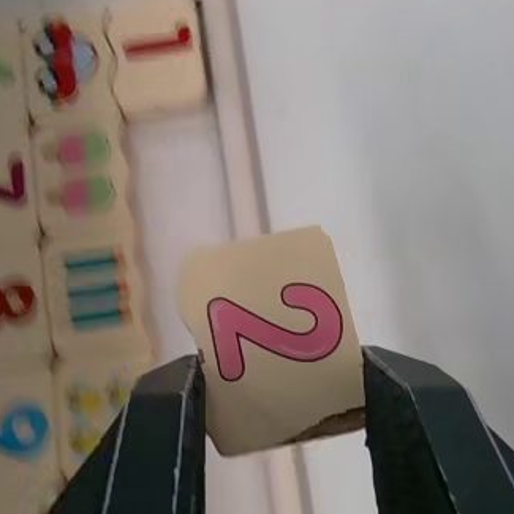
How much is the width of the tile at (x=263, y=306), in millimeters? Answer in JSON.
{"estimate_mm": 24}
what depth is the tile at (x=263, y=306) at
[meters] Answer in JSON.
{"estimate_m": 0.100}
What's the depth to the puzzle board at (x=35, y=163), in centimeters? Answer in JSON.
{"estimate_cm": 18.3}
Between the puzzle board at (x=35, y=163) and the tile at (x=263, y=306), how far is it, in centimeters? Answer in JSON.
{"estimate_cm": 11.3}
